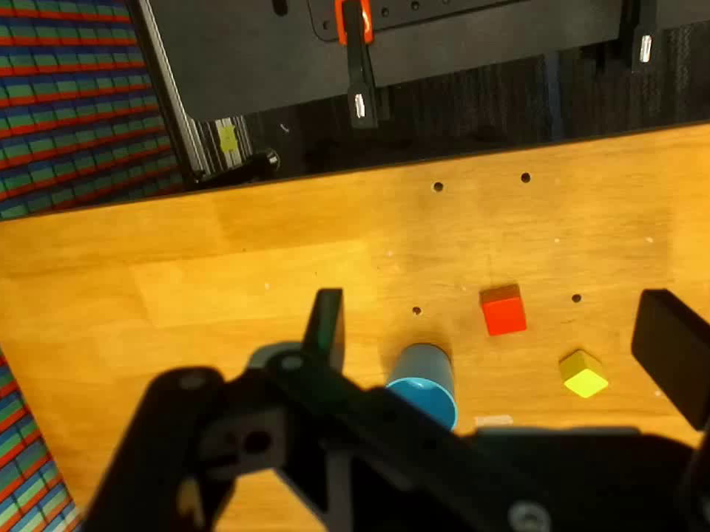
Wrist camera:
Question: Let me check the distance from the spot at (557,289) to the spot at (657,283). In centimeters, please. Leave out the unit.
Answer: 9.2

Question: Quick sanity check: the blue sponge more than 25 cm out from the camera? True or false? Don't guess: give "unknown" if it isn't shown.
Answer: unknown

Question: Between the spot at (209,296) and the spot at (120,113), what's the distance? In centimeters, please. Leave out the unit.
Answer: 52.5

